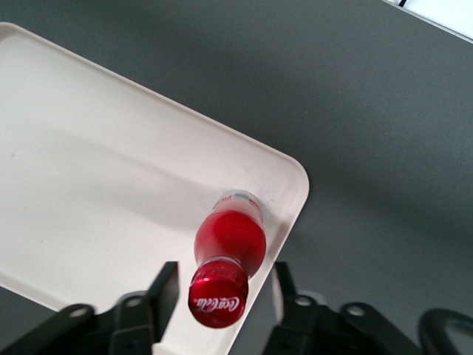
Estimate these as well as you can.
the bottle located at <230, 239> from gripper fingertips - 2.5 cm
